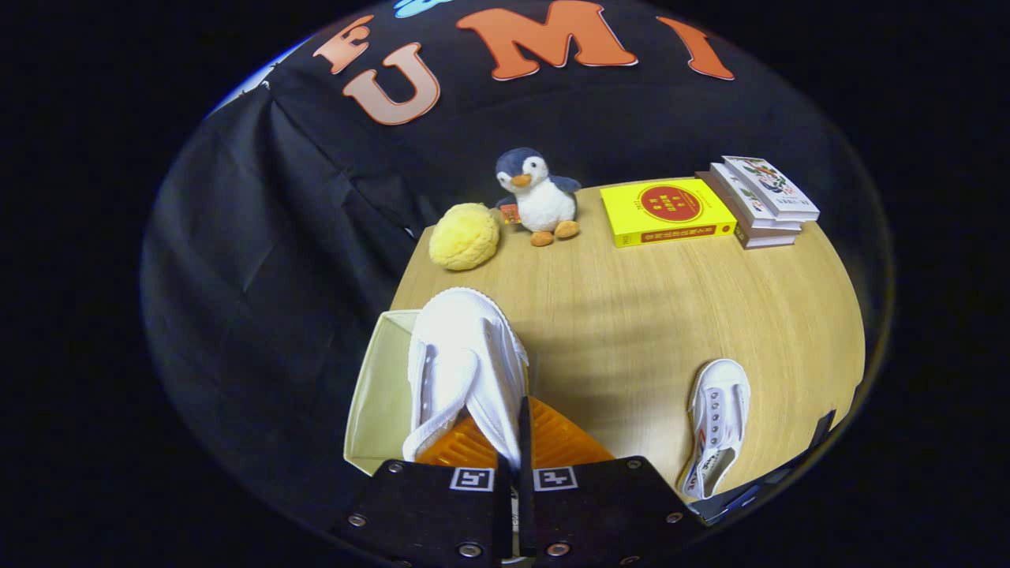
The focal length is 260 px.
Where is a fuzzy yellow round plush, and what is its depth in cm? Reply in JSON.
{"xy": [464, 235], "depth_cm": 50.2}
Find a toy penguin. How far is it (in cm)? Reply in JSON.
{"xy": [545, 192], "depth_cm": 46.5}
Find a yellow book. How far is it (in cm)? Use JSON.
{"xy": [667, 210], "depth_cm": 42.5}
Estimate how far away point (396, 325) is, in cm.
36.6
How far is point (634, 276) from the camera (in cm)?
41.8
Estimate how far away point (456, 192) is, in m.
0.832
